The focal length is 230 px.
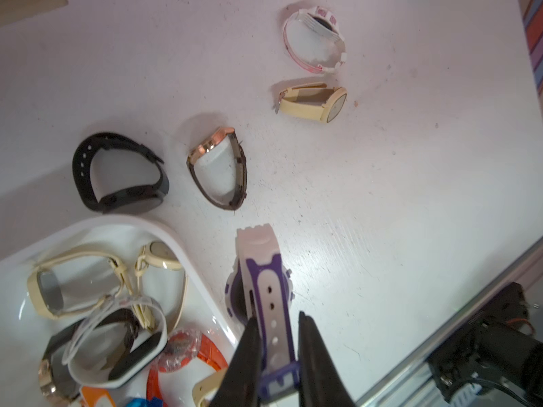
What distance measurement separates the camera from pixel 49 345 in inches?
7.07

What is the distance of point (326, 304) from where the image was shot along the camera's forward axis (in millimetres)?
274

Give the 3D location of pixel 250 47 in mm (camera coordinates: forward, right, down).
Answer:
(226, -21, -146)

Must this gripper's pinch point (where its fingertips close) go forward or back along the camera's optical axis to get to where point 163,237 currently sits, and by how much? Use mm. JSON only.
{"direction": "forward", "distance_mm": 65}

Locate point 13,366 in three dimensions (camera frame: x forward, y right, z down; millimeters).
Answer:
(197, -215, 127)

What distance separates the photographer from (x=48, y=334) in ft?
0.661

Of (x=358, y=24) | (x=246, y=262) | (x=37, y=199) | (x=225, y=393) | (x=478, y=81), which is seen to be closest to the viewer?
(x=225, y=393)

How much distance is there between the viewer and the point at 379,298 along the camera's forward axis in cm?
29.4

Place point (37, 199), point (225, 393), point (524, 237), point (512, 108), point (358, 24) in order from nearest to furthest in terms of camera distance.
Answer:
point (225, 393)
point (37, 199)
point (358, 24)
point (512, 108)
point (524, 237)

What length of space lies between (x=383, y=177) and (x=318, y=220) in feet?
0.327

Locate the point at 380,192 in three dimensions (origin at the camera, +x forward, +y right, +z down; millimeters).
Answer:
(280, 135, -13)

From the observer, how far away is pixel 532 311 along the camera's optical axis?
375mm

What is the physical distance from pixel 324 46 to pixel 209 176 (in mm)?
182

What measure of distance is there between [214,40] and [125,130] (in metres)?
0.114

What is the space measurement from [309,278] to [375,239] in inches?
3.84

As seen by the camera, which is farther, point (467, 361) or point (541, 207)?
point (541, 207)

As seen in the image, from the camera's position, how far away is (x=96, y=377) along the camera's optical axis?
7.19 inches

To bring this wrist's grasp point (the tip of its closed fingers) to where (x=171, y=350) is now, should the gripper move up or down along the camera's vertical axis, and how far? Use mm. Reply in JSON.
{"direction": "down", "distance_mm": 73}

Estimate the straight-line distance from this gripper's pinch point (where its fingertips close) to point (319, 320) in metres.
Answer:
0.202

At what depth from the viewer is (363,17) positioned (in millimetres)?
255

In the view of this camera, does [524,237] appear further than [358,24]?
Yes

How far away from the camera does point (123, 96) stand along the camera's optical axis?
0.665 ft

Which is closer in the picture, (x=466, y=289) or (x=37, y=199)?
(x=37, y=199)

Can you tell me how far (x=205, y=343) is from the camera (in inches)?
8.56

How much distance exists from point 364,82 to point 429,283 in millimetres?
268

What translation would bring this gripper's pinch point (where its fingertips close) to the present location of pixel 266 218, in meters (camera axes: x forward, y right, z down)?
(0.150, -0.008, -0.034)

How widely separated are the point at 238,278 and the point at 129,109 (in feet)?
0.616
